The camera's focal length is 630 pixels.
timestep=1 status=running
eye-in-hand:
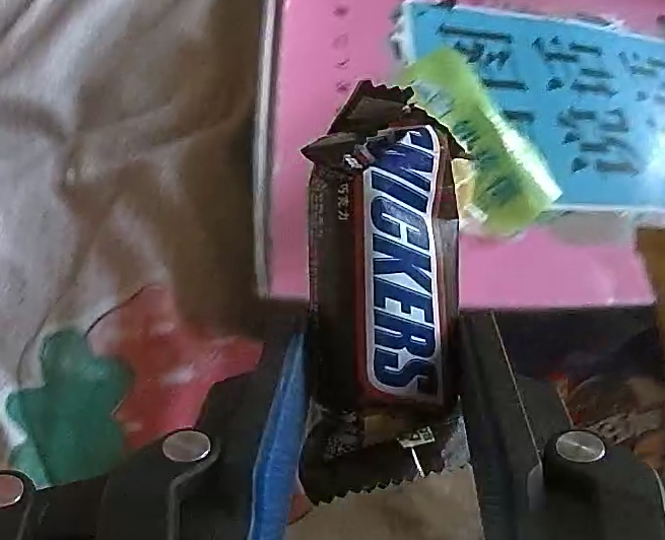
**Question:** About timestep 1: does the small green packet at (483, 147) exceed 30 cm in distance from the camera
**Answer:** No

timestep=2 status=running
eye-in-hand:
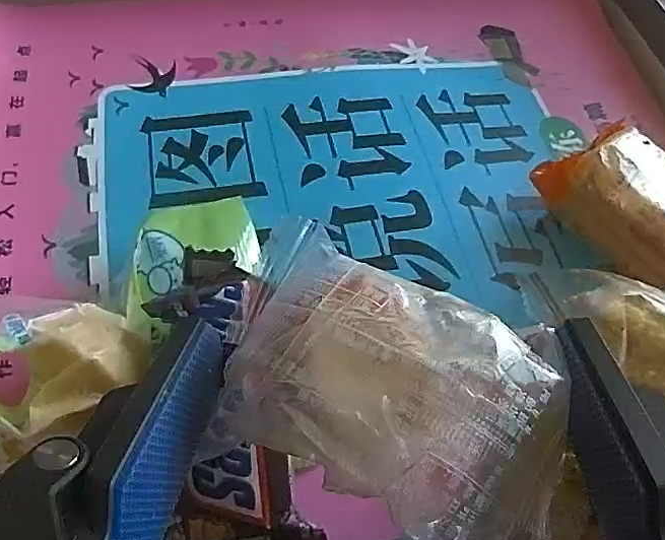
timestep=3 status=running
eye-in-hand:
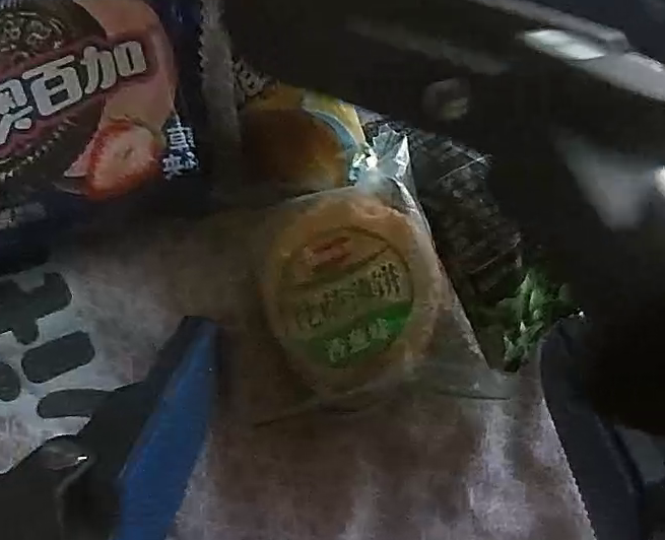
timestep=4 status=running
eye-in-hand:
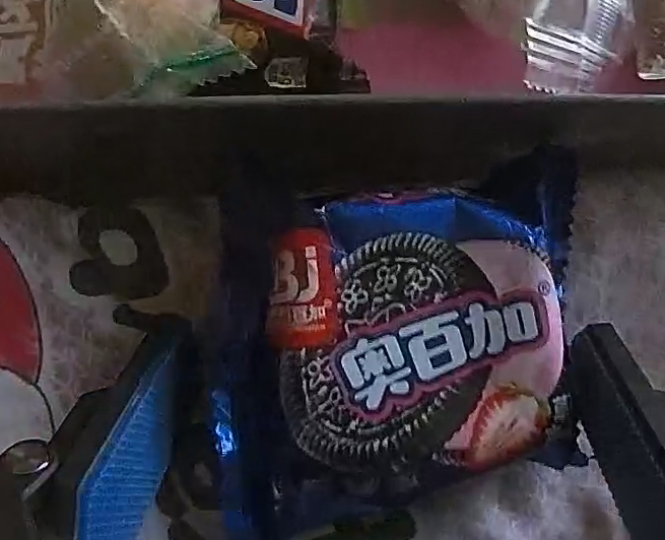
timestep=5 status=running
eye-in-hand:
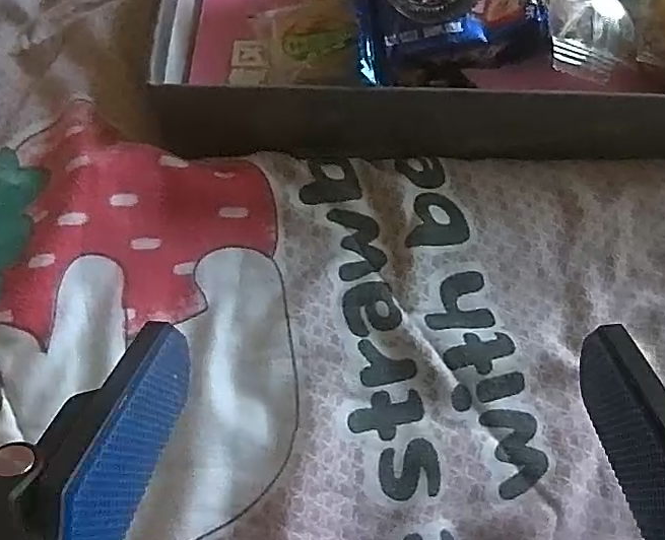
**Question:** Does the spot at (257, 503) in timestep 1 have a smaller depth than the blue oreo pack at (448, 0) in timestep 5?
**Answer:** Yes

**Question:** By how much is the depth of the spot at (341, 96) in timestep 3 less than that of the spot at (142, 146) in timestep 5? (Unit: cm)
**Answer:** 10.9 cm

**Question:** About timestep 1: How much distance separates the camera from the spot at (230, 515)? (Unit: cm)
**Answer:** 7.6 cm

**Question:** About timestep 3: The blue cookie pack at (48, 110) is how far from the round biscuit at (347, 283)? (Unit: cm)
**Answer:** 6.3 cm

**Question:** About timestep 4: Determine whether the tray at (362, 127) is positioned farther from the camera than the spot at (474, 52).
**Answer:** No

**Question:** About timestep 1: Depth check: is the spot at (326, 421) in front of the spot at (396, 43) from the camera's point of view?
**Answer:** Yes

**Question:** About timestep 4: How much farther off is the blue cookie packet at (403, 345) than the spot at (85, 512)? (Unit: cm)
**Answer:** 2.7 cm

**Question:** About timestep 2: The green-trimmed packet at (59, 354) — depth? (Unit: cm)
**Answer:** 13.0 cm

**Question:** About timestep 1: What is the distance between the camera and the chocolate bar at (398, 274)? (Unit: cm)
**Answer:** 11.3 cm

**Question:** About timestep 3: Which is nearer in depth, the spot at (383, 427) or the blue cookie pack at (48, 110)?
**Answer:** The blue cookie pack at (48, 110)

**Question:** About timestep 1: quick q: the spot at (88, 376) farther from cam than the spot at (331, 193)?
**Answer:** Yes

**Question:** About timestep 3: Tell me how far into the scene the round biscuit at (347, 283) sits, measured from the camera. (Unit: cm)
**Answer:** 11.4 cm

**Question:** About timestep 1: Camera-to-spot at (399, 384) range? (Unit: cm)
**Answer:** 11.1 cm

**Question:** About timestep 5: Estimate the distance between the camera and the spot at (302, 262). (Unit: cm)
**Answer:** 19.1 cm

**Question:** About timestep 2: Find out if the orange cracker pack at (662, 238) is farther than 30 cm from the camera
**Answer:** No

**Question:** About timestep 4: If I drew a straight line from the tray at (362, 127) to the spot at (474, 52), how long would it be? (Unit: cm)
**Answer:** 5.3 cm

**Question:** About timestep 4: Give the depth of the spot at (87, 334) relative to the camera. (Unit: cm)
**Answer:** 11.3 cm

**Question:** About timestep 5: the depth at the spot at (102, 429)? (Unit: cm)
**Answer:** 8.7 cm

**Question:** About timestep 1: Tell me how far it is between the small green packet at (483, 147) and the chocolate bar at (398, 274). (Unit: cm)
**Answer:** 13.4 cm

